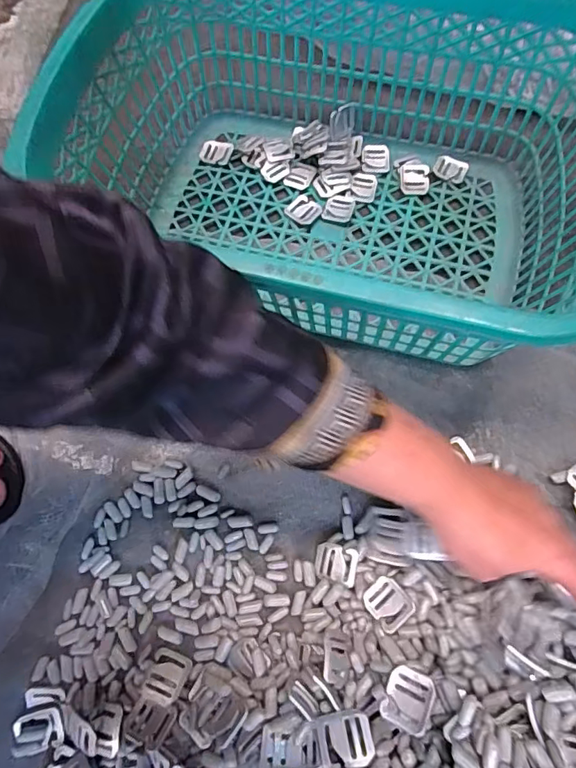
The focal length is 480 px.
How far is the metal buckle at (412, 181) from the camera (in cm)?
51.5
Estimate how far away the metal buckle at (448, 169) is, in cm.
52.1
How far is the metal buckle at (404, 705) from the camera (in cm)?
32.1
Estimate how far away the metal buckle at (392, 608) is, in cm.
36.9
